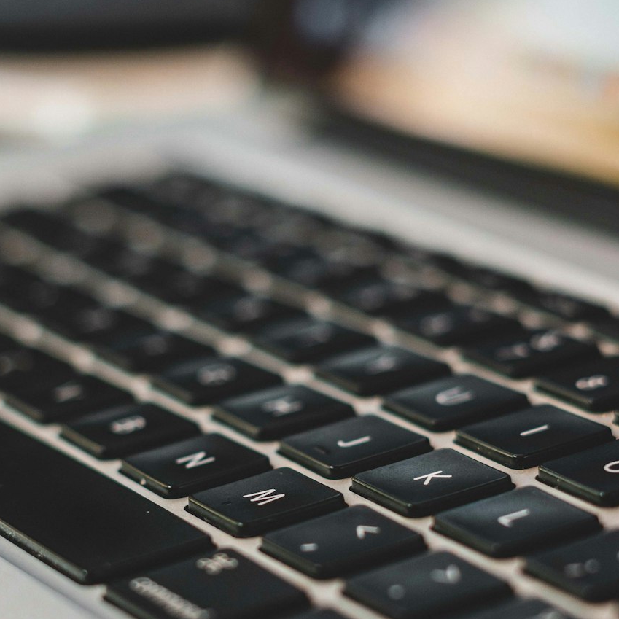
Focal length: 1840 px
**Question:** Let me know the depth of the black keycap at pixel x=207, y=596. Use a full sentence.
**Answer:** Relative to the camera, the black keycap at pixel x=207, y=596 sits at a depth of 0.233 m.

